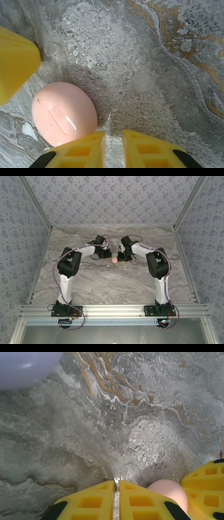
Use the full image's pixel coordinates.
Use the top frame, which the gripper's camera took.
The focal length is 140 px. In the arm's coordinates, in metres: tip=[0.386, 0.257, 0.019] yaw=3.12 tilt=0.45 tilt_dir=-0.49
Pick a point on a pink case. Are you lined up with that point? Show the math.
Pink case: pixel (64, 114)
Where the gripper would land: (115, 133)
Offset right in the image ≈ -0.021 m
Offset up in the image ≈ 0.022 m
Image right, in the arm's axes = (cos(yaw), sin(yaw)) = (cos(3.12), sin(3.12)) = (-1.000, 0.022)
Image up, in the arm's axes = (-sin(yaw), cos(yaw)) = (-0.022, -1.000)
Move = offset right × image right + offset up × image up = -0.021 × (-1.000, 0.022) + 0.022 × (-0.022, -1.000) = (0.021, -0.022) m
Goal = tip + move = (0.386, 0.257) + (0.021, -0.022) = (0.407, 0.235) m
Distance to move = √(0.021² + (-0.022)²) = 0.030 m
Lined up (within 0.02 m)? 0.030 ≥ 0.02, so no
